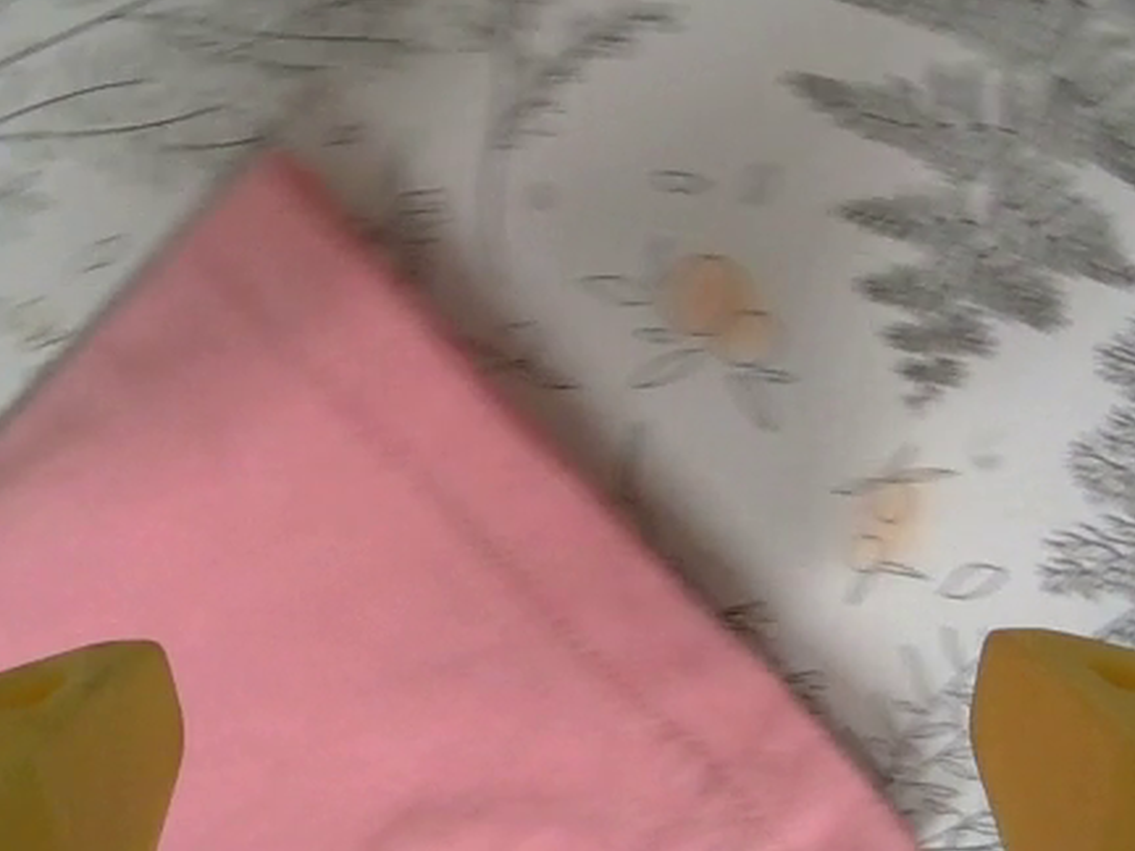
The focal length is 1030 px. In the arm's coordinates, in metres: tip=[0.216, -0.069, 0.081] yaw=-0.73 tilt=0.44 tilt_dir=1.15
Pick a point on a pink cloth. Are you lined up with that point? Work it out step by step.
Pink cloth: at (466, 713)
Going straight down, the gripper lands at: (634, 506)
Gap right in the picture ≈ -0.028 m
Gap up in the picture ≈ -0.035 m
Picture right, in the arm's axes = (cos(yaw), sin(yaw)) = (cos(-0.73), sin(-0.73)) = (0.745, -0.667)
Picture up, in the arm's axes = (-sin(yaw), cos(yaw)) = (0.667, 0.745)
Move = gap right · picture right + gap up · picture up = -0.028 · (0.745, -0.667) + (-0.035) · (0.667, 0.745) = (-0.044, -0.007) m
Target = tip + move = (0.216, -0.069) + (-0.044, -0.007) = (0.172, -0.076) m
Distance to move = √((-0.044)² + (-0.007)²) = 0.045 m
Lined up (within 0.02 m)? 0.045 ≥ 0.02, so no
